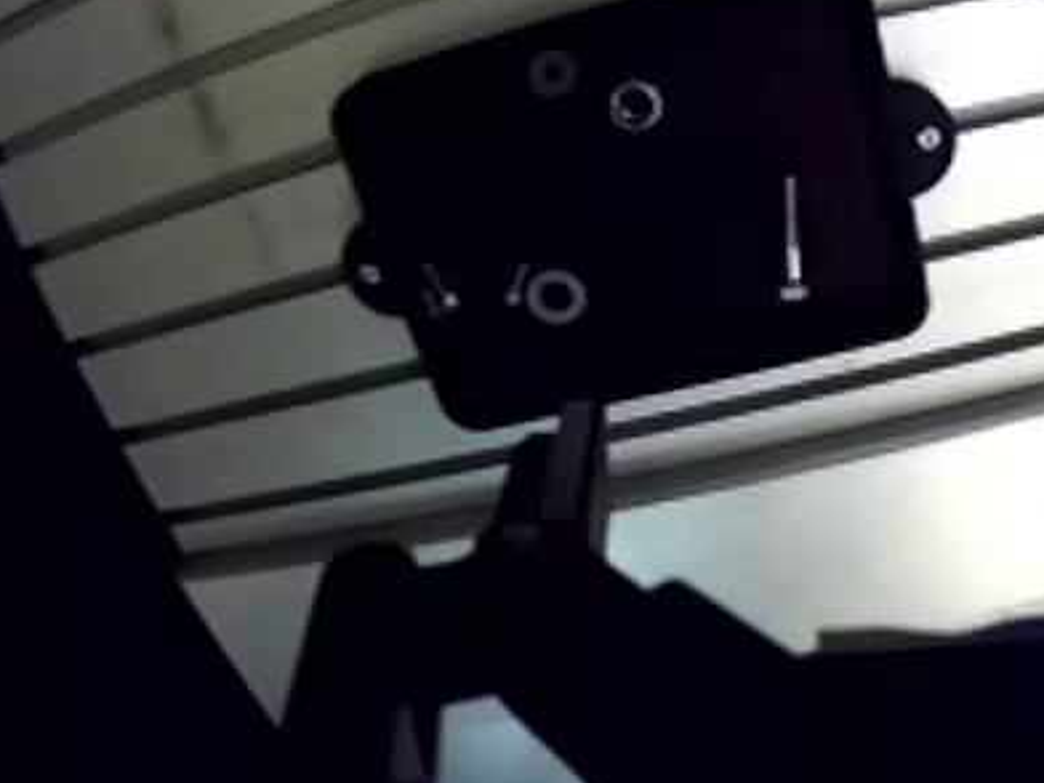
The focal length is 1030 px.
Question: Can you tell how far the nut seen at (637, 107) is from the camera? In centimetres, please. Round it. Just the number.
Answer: 37

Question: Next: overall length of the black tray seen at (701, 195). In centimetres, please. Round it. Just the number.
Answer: 22

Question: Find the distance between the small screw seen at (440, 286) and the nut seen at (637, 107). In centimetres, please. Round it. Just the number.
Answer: 11

